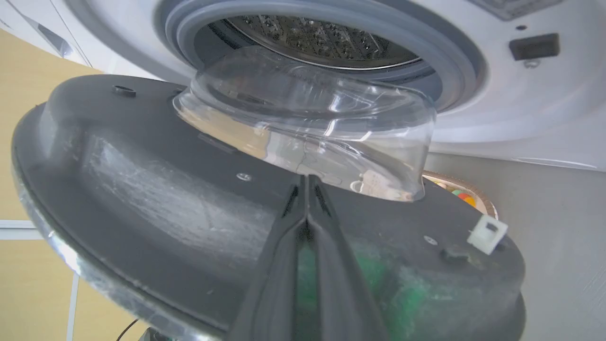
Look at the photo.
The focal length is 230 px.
**How far does pixel <502, 31> lie from the point of view of this shot, in inches? No need to be exact.**
About 5in

**Where in the image can you see the washing machine?**
<521, 113>

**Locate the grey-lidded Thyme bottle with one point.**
No grey-lidded Thyme bottle visible

